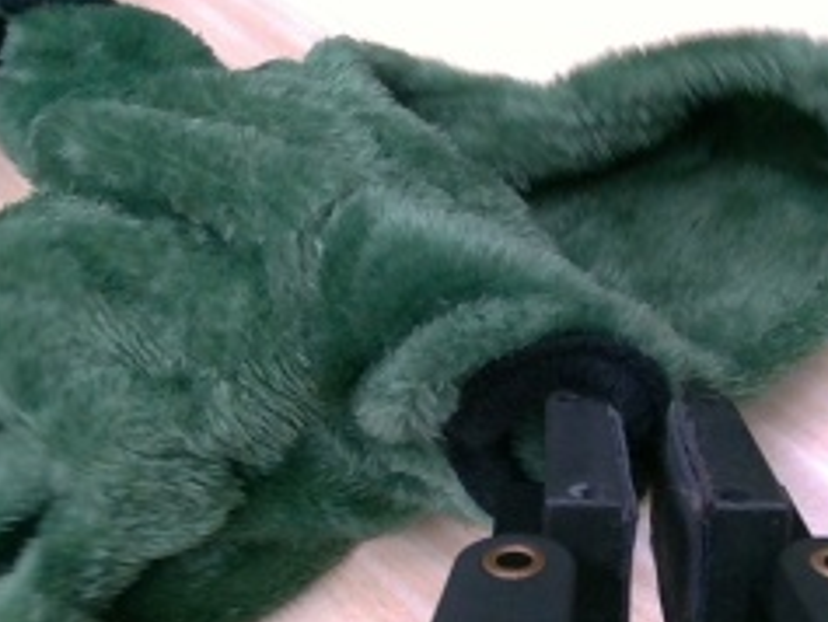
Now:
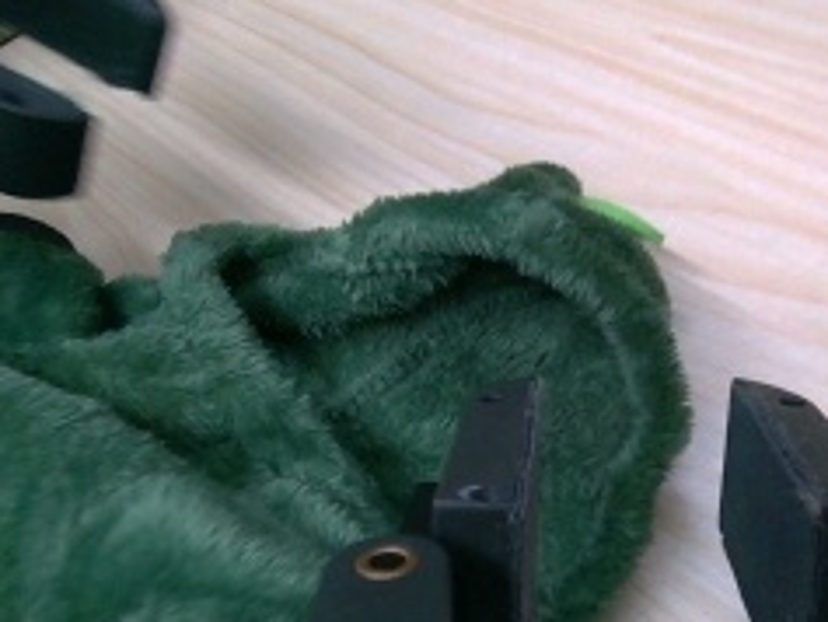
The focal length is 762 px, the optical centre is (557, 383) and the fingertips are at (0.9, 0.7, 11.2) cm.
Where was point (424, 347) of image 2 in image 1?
[586, 207]
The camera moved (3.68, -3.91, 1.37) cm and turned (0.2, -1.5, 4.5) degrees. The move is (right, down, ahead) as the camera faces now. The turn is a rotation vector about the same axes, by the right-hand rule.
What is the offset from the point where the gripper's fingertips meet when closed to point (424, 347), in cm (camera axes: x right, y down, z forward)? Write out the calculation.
Match in image 1: (586, 207)
Lens distortion: small
Without the rotation = (586, 207) rotated by (-0.2, 1.5, -4.5) degrees = (592, 207)
Shift in x = 592 - 424 = 168 px
Pixels from centre = 592 - 557 = 35 px
Depth = (focal length * move right - pixels from centre * move ahead) / shift = (762 * 3.68 - 35 * 1.37) / 168 = (2804.16 - 47.95) / 168 = 2756.21 / 168 = 16.4 cm
Right of the camera = (x - centre x) * depth / focal length = (424 - 557) * 16.4 / 762 = -2.9 cm
Down from the camera = (y - centre y) * depth / focal length = (347 - 383) * 16.4 / 762 = -0.8 cm
From the fingertips = (right, down, depth) - fingertips = (-2.9, -0.8, 16.4) - (0.9, 0.7, 11.2) = (-3.8, -1.5, 5.2) cm
Between the fingers? no
